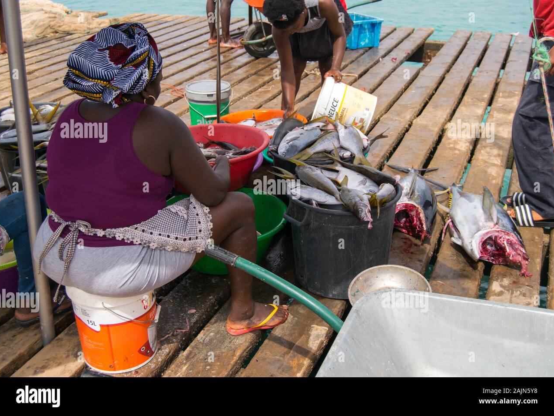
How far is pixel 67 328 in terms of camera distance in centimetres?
269

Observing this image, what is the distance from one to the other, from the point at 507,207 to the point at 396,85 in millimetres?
2998

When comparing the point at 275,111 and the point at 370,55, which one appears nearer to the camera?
the point at 275,111

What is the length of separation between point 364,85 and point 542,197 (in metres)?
3.24

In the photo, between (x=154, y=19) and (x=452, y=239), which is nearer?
(x=452, y=239)

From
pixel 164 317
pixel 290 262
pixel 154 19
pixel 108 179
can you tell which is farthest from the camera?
pixel 154 19

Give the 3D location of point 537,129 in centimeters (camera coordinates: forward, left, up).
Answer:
(357, -187, 57)

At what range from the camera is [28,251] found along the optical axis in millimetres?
2603

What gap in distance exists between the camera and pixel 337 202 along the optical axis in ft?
8.98

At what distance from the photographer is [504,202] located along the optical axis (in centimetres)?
402

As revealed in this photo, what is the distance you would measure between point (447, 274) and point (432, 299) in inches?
54.3

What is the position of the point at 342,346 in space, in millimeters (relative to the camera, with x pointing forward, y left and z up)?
(1698, -224, -471)

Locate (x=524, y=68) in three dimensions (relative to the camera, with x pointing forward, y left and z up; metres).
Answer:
(7.15, -3.55, 2.00)

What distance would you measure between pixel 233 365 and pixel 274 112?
2.54 metres

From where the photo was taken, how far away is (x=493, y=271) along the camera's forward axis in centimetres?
324

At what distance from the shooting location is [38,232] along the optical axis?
2304 millimetres

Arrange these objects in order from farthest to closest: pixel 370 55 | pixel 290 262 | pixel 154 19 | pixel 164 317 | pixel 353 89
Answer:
1. pixel 154 19
2. pixel 370 55
3. pixel 353 89
4. pixel 290 262
5. pixel 164 317

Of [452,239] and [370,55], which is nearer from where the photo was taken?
[452,239]

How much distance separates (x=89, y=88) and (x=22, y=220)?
937 mm

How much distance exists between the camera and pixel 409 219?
137 inches

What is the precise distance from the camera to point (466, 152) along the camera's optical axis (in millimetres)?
4739

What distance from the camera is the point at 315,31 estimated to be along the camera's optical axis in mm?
4852

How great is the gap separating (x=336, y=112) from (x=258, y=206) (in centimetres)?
121
